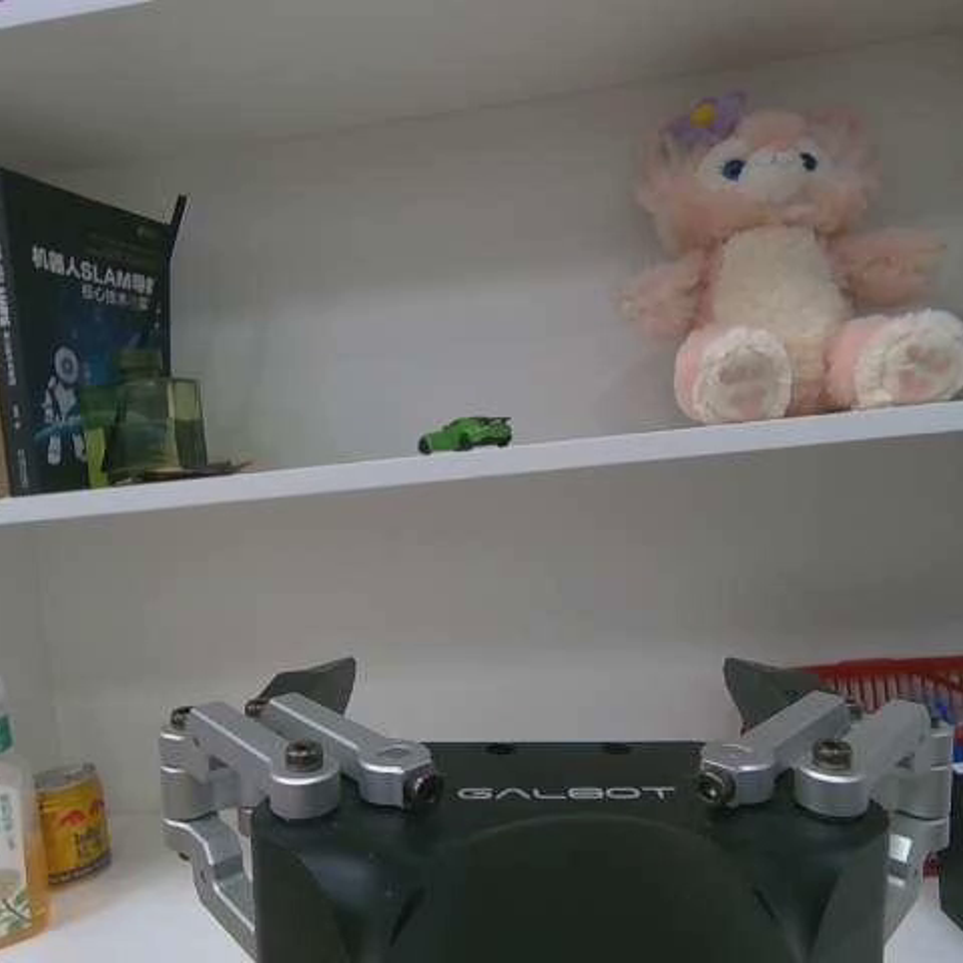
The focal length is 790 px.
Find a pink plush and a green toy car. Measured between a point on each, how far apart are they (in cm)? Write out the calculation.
Pink plush: at (771, 289), depth ≈ 58.3 cm
Green toy car: at (464, 432), depth ≈ 56.3 cm
Difference in the image plane ≈ 25.0 cm
Depth difference = 58.3 - 56.3 = 2.0 cm
Straight-line distance = √(difference in the image plane² + depth difference²) = √(25.0² + 2.0²) = 25.1 cm
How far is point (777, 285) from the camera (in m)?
0.583
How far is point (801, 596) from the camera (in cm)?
73.2
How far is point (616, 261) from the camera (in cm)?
73.1
